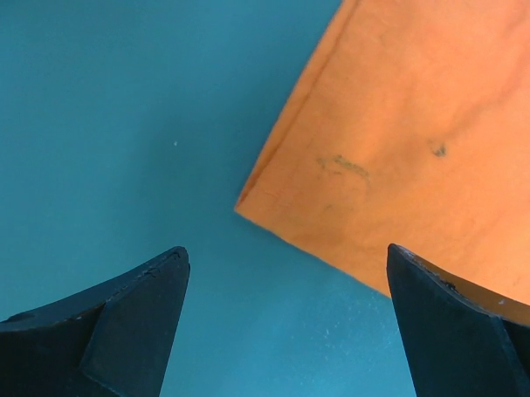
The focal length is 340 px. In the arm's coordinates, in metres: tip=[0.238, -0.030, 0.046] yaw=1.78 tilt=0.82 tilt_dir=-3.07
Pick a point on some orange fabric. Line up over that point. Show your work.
Orange fabric: at (414, 137)
Spot straight below the gripper: (277, 241)
Offset right in the image ~ 0.073 m
Offset up in the image ~ 0.055 m
Image right, in the arm's axes = (cos(yaw), sin(yaw)) = (cos(1.78), sin(1.78)) = (-0.208, 0.978)
Image up, in the arm's axes = (-sin(yaw), cos(yaw)) = (-0.978, -0.208)
Move = offset right * image right + offset up * image up = 0.073 * (-0.208, 0.978) + 0.055 * (-0.978, -0.208) = (-0.069, 0.060) m
Target = tip + move = (0.238, -0.030) + (-0.069, 0.060) = (0.169, 0.030) m
Distance to move = sqrt((-0.069)**2 + 0.060**2) = 0.091 m
Lined up before the move (within 0.02 m)? 0.091 >= 0.02, so no
